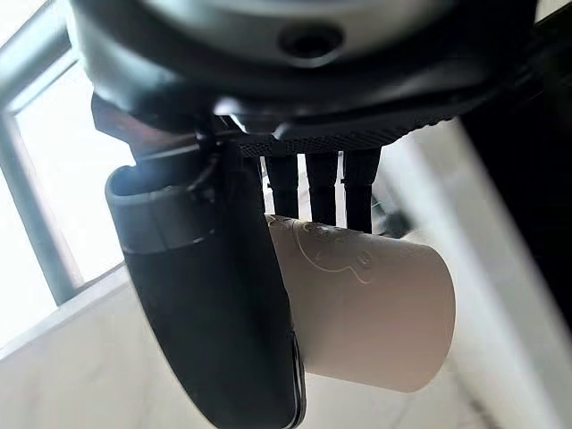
> From the camera, how far is the surface at (x=237, y=236)? Use a full sentence.
The depth of the surface at (x=237, y=236) is 6.4 cm.
> How distant is the surface at (x=237, y=236) from the surface at (x=241, y=348)? Use a full sentence.
The direct distance between the surface at (x=241, y=348) and the surface at (x=237, y=236) works out to 3.0 cm.
> Determine the distance from the surface at (x=278, y=283) to the surface at (x=360, y=324). Use a full sentence.
The surface at (x=360, y=324) lies at a distance from the surface at (x=278, y=283) of about 3.9 cm.
> The surface at (x=224, y=127) to the surface at (x=239, y=183), how far? Use a full sentence.
A straight line from the surface at (x=224, y=127) to the surface at (x=239, y=183) would be 1.3 cm long.
